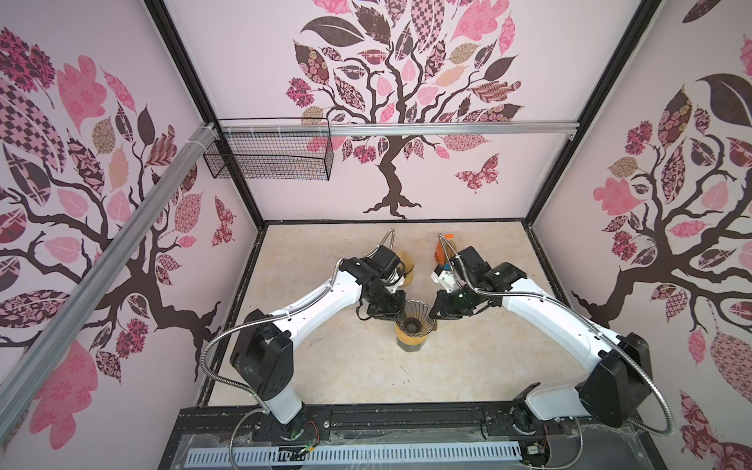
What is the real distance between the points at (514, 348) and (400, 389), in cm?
37.9
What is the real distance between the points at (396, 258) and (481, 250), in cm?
57.5
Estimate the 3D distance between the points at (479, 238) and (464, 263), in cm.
58.1
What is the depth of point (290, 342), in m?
0.43
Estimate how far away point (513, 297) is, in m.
0.54
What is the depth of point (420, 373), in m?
0.84
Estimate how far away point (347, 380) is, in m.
0.83
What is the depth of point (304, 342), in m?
0.89
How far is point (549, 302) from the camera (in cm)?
50.9
